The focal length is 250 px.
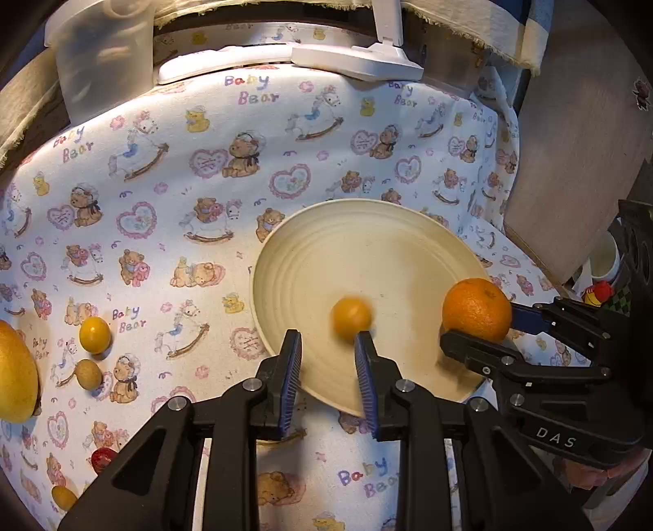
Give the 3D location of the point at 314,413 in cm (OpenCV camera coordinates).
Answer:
(-0.6, 8.5, 13.5)

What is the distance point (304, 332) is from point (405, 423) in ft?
0.355

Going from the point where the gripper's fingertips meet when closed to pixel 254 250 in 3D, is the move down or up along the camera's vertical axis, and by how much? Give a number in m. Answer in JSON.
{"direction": "up", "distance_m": 0.054}

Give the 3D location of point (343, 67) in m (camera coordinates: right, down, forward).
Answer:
(0.014, -0.150, 0.137)

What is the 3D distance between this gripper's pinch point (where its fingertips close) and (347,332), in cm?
2.8

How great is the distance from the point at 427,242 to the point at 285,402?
8.03 inches

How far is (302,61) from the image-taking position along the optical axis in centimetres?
15.0

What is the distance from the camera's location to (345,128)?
0.179 m

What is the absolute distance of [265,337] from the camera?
136 millimetres

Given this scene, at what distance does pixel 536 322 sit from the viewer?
4.89 inches

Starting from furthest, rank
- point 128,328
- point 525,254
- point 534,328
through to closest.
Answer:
point 525,254 → point 128,328 → point 534,328

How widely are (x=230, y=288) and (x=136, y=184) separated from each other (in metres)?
0.110

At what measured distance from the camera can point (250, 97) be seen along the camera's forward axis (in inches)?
5.13

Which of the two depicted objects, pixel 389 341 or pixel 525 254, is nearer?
pixel 389 341

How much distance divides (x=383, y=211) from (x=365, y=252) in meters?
0.050

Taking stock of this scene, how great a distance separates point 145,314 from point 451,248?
275mm

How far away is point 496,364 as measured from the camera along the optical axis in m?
0.097

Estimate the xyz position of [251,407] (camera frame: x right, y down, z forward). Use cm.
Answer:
(-2.4, 4.3, 7.0)

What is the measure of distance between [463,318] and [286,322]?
0.115 meters

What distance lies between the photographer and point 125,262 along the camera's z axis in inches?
6.46

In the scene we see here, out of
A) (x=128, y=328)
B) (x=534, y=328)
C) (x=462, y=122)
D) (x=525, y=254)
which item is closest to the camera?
(x=534, y=328)

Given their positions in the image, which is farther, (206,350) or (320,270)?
(320,270)

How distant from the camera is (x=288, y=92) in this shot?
0.454ft

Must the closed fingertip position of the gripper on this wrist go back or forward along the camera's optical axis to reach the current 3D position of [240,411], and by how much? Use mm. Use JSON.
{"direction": "back", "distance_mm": 67}

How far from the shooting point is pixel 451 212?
0.274m

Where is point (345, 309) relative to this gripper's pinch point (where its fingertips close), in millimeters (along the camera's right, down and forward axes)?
(13, -12, 24)
